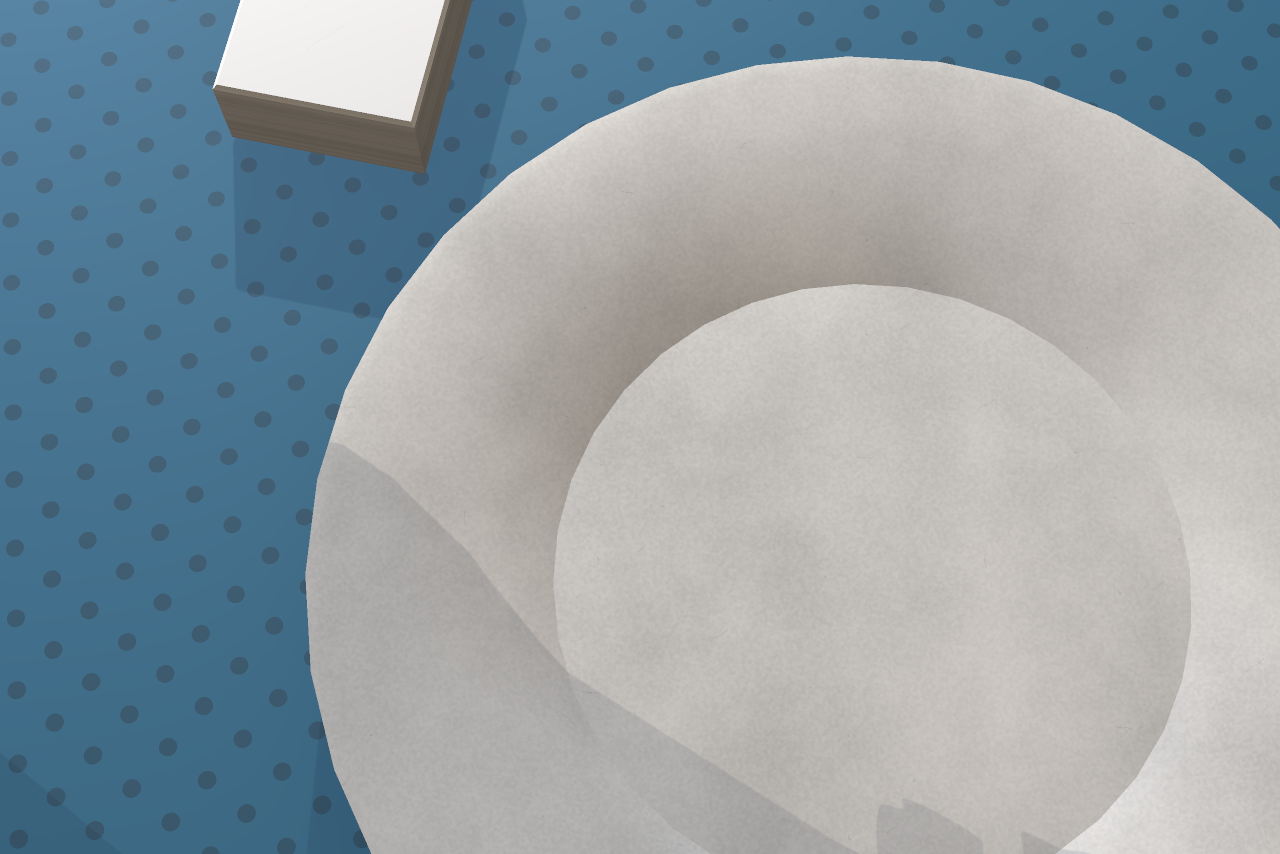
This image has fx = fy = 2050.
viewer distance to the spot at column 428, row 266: 40 centimeters
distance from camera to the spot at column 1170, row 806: 37 centimeters
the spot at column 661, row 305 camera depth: 40 centimeters
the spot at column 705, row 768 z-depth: 38 centimeters
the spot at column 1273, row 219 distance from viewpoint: 42 centimeters
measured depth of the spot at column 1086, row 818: 37 centimeters
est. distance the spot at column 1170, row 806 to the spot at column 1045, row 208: 12 centimeters
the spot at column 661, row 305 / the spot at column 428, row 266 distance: 5 centimeters
